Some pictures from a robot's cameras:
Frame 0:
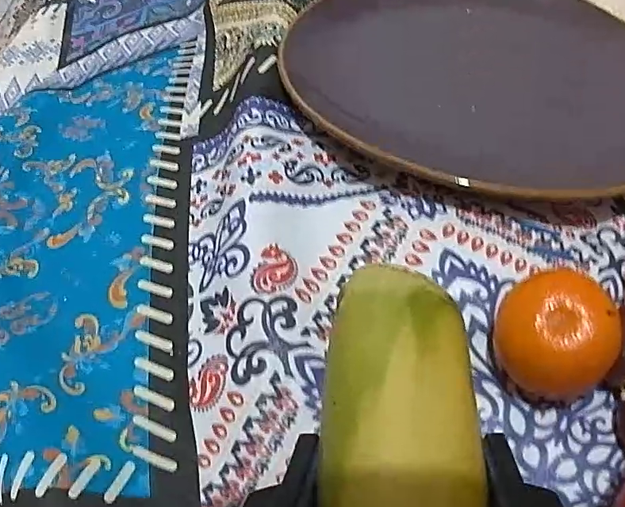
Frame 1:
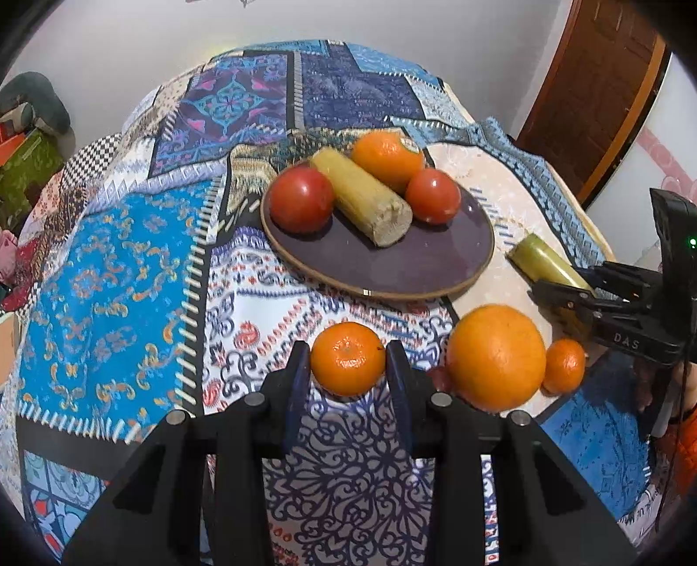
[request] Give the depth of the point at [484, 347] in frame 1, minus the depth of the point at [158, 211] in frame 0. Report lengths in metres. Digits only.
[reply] -0.063
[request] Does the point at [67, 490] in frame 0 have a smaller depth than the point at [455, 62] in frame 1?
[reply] Yes
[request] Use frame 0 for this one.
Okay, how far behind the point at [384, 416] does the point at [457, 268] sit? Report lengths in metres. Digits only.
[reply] 0.053
